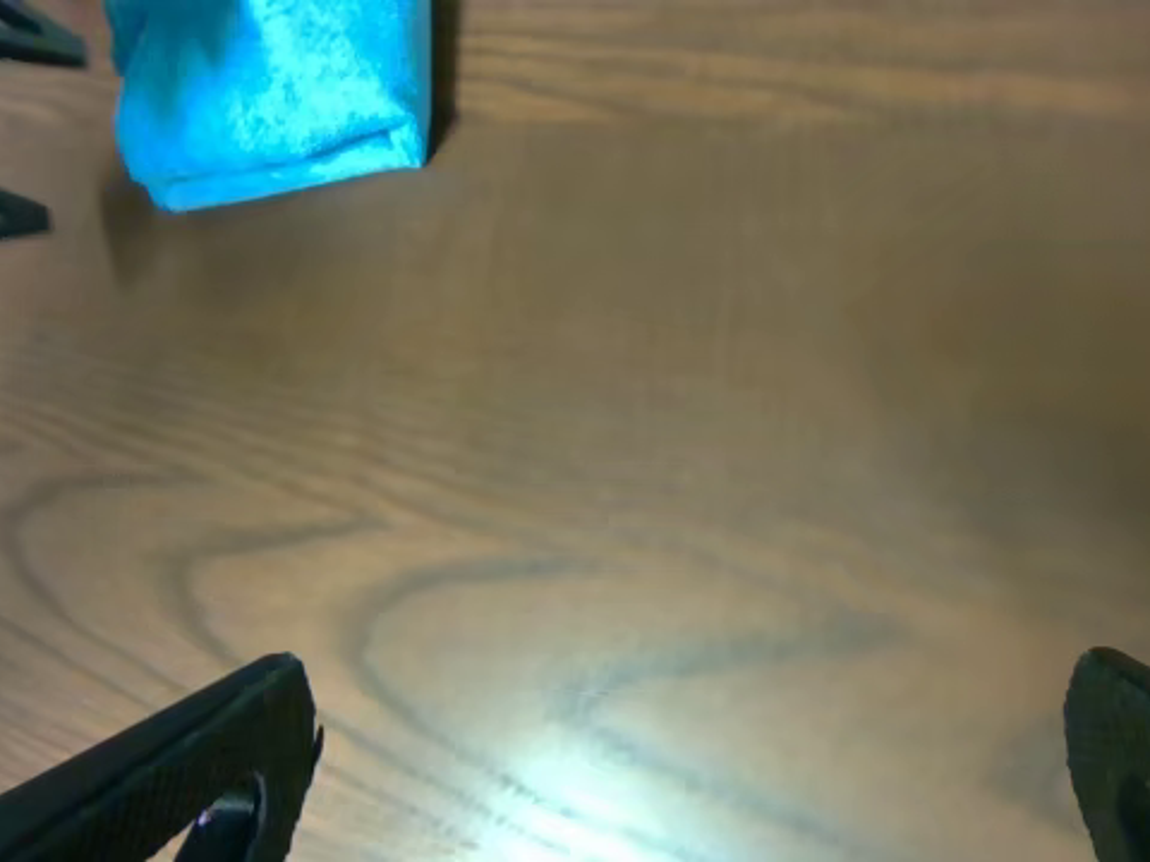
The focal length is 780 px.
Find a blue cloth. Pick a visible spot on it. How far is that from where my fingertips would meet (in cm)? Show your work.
Where the fingertips would meet: at (676, 713), depth ≈ 9.5 cm
Blue cloth: at (279, 85), depth ≈ 33.1 cm
Ahead = object depth - fingertip depth = 33.1 - 9.5 = 23.6 cm
Right of the fingertips ≈ -17.1 cm
Down from the fingertips ≈ -18.2 cm
Total distance = √(ahead² + right² + down²) = √(23.6² + (-17.1)² + (-18.2)²) = 34.4 cm
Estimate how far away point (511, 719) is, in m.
0.27
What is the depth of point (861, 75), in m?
0.29
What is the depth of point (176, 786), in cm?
7.3
